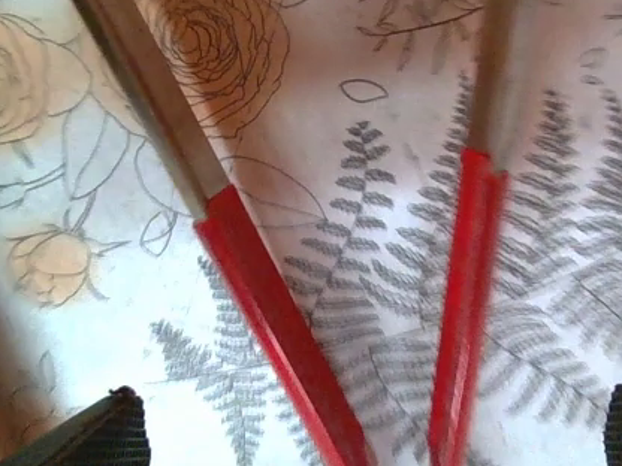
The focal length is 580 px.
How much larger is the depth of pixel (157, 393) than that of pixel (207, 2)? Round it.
Around 3 centimeters, I think.

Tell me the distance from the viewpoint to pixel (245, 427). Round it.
14 centimeters.

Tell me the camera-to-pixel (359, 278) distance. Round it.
It's about 13 centimeters away.

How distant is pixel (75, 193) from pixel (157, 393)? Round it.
That's roughly 5 centimeters.

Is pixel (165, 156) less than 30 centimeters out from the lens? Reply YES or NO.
YES

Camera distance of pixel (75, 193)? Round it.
12 centimeters.

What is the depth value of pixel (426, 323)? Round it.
Looks like 13 centimeters.

